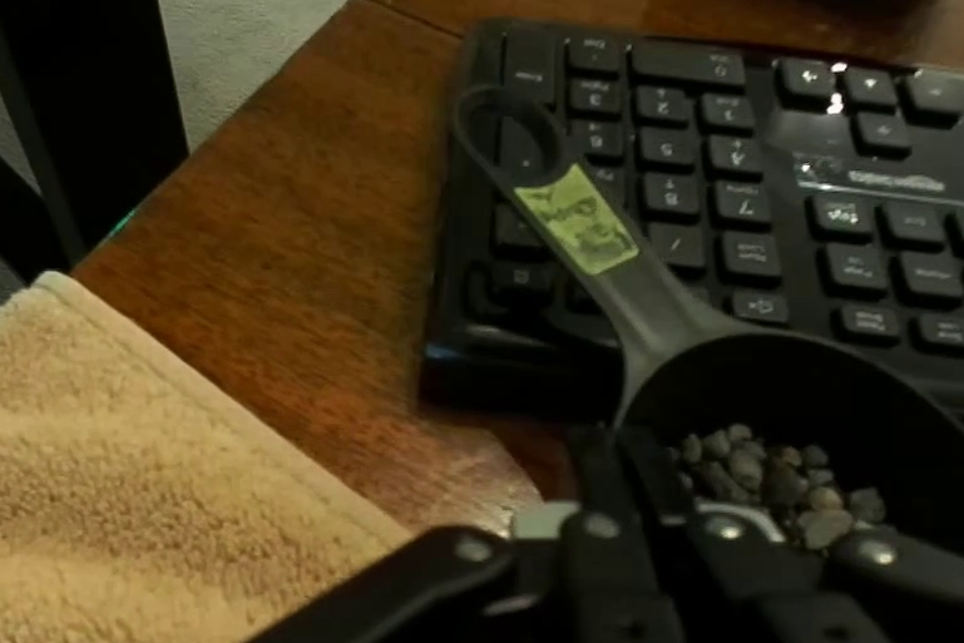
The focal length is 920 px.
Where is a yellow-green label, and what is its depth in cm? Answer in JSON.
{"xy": [567, 203], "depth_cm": 20.6}
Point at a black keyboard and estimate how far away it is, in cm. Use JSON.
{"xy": [958, 219], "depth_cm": 24.2}
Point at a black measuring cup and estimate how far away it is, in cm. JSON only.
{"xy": [717, 370], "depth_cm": 18.5}
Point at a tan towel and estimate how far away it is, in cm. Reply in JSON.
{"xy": [65, 523], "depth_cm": 19.7}
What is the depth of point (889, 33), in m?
0.316
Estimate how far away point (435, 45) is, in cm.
29.4
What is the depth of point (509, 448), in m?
0.220
